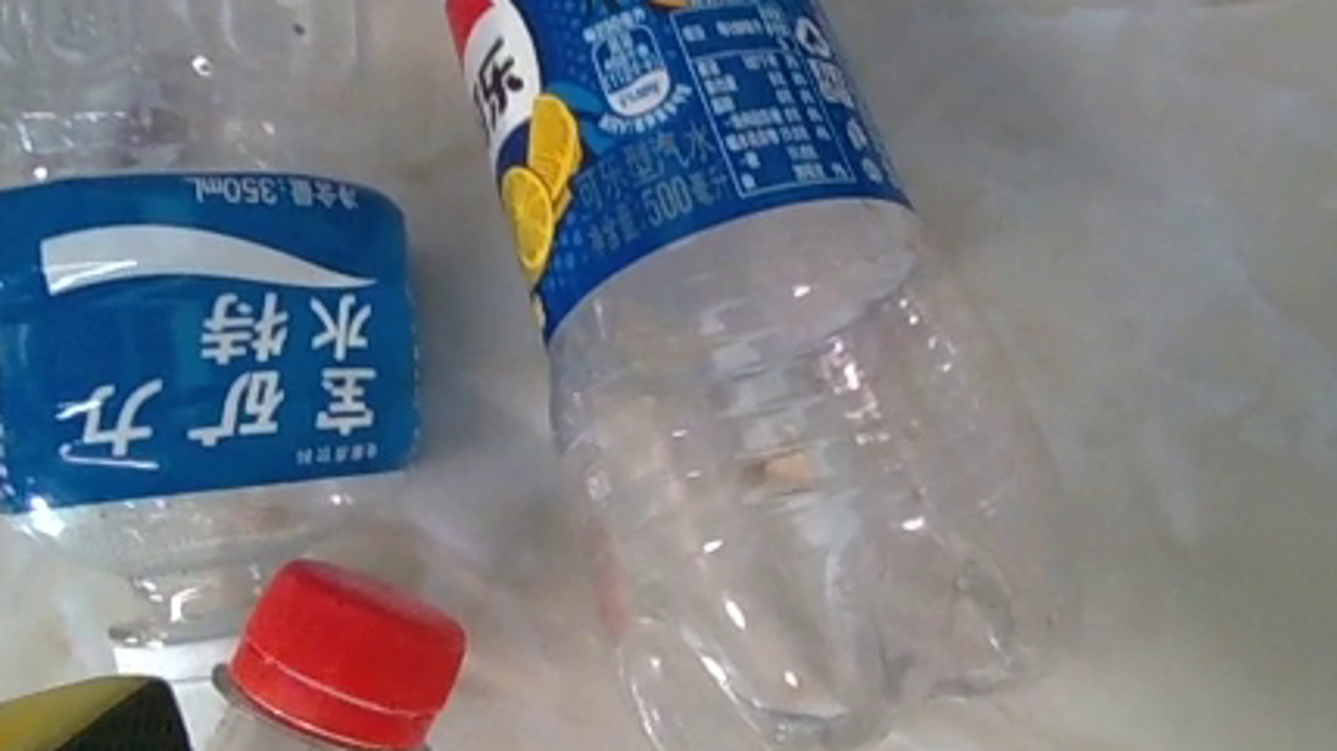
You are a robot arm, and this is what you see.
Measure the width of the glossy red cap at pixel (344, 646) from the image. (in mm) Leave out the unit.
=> 29
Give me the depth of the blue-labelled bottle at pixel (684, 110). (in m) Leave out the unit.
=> 0.158
